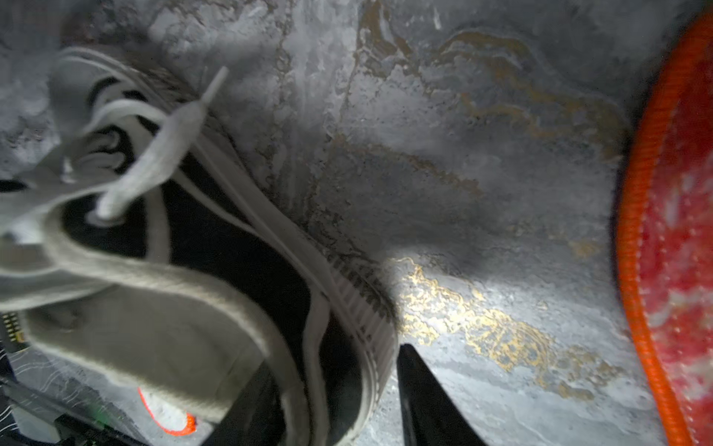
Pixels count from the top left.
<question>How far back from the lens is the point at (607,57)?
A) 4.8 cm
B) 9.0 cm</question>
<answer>B) 9.0 cm</answer>
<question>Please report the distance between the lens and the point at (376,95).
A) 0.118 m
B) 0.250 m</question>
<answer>A) 0.118 m</answer>
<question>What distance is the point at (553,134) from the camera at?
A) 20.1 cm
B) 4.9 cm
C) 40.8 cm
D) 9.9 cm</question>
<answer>D) 9.9 cm</answer>
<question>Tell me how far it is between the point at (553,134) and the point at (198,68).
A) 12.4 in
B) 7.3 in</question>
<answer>B) 7.3 in</answer>
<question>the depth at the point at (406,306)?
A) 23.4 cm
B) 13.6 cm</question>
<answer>B) 13.6 cm</answer>
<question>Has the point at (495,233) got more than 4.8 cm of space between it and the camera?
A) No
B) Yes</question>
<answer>B) Yes</answer>
